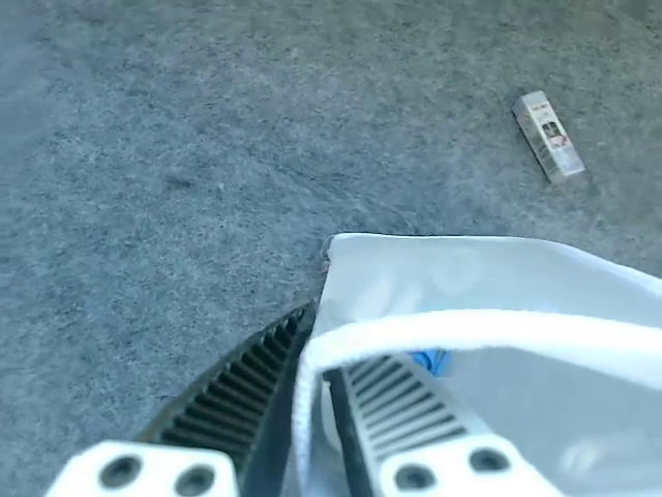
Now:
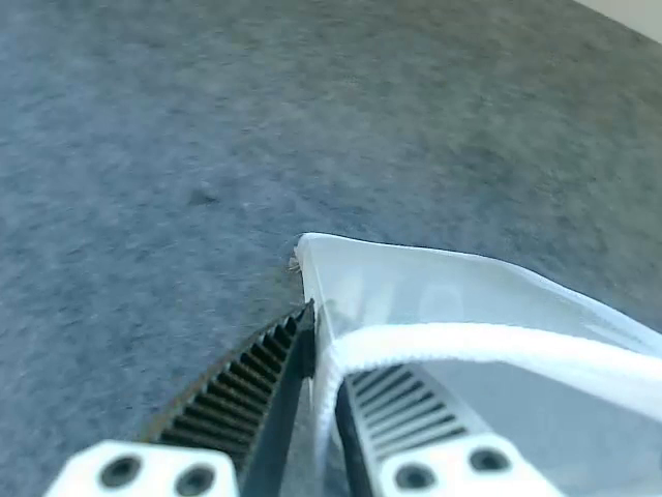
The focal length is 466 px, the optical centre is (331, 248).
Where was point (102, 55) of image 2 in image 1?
[48, 37]
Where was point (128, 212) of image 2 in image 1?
[105, 207]
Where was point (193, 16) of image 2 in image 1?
out of view
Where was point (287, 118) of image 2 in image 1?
[251, 86]
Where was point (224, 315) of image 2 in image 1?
[216, 299]
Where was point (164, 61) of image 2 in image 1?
[114, 36]
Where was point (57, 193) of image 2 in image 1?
[30, 195]
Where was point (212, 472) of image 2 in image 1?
on the gripper
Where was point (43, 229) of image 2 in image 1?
[24, 234]
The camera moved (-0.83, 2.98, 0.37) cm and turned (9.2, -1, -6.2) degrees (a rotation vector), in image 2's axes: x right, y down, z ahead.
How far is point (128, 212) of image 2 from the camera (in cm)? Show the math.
Match in image 1: (105, 207)
Lens distortion: small
With the camera's turn undone = (105, 207) rotated by (-9.2, 1, 6.2) degrees = (118, 258)
Parallax in y = 258 − 212 = 46 px
Pixels from centre = 258 − 248 = 10 px
Depth = (focal length × move down − pixels from centre × move ahead) / parallax = (466 × 2.98 − 10 × 0.37) / 46 = (1388.68 − 3.7) / 46 = 1384.98 / 46 = 30.1 cm
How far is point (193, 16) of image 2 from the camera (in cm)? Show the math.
Match in image 1: out of view, so can't triangulate
Depth ≈ 38.1 cm
